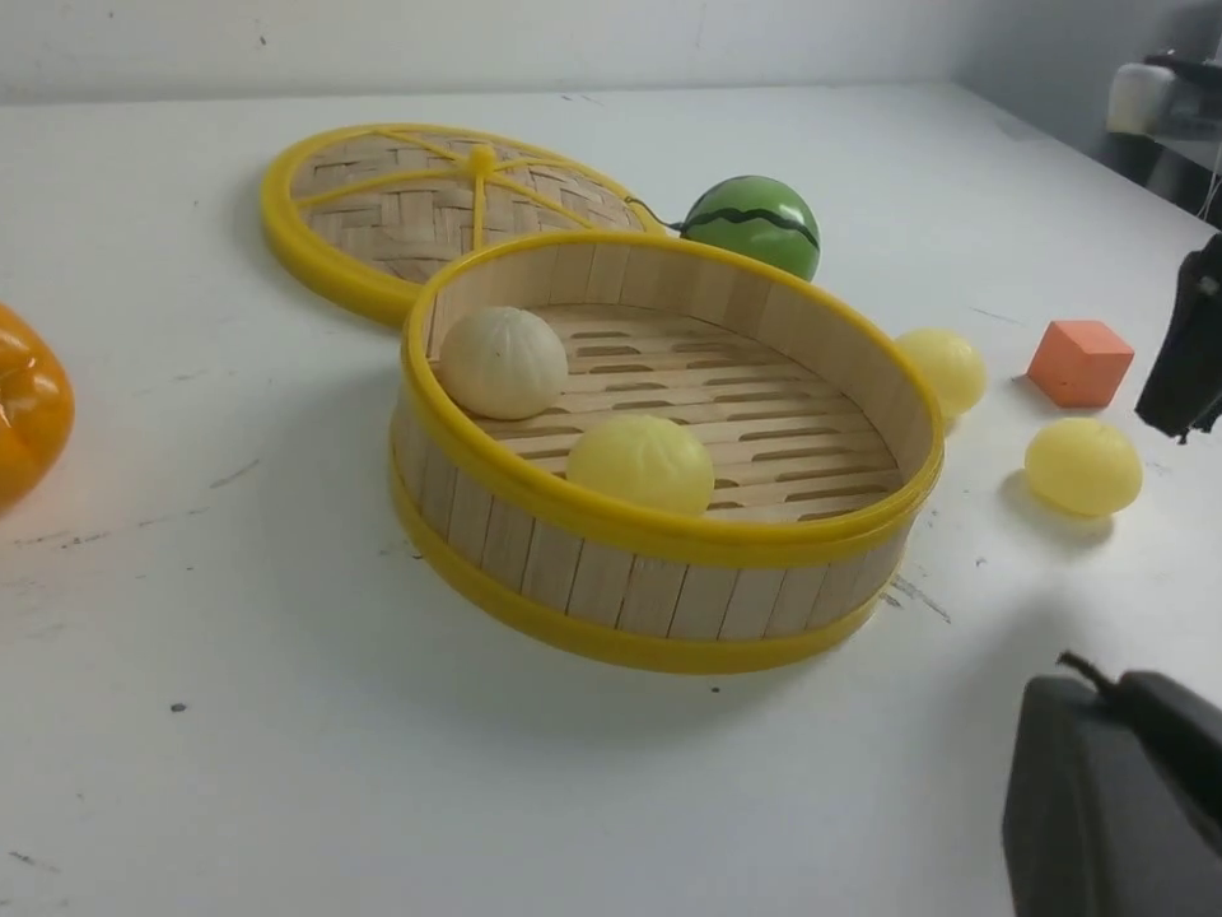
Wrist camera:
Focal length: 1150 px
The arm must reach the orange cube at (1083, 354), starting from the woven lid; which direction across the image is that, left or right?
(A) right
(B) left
(A)
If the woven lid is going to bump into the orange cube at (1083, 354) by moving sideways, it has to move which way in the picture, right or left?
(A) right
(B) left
(A)
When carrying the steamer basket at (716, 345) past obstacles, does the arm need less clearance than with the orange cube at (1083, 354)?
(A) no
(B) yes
(A)
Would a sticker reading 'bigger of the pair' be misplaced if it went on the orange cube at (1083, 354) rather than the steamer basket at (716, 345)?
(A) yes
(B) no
(A)
